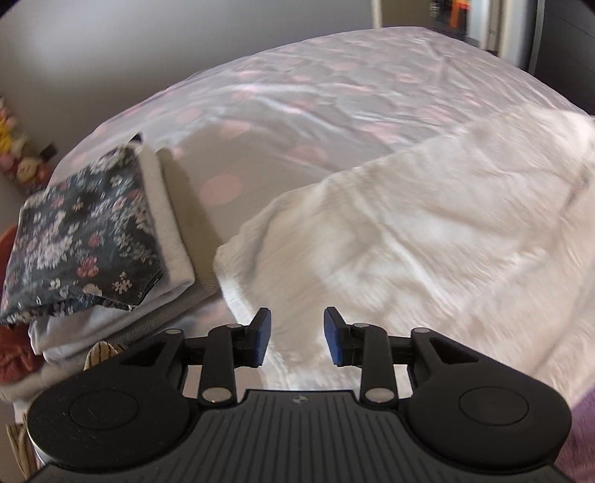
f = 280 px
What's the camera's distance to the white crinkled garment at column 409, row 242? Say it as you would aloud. thirty-one centimetres
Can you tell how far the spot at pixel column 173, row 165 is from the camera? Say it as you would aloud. forty centimetres
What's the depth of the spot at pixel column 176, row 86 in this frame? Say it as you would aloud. seventy-seven centimetres
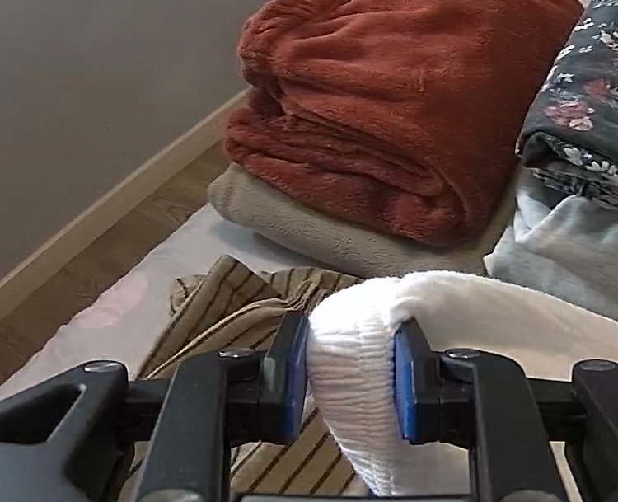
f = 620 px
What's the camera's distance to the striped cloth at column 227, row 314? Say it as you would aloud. thirty-six centimetres
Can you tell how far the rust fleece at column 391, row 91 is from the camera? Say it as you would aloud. thirty-six centimetres
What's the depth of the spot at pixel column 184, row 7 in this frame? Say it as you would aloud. one hundred thirty-two centimetres
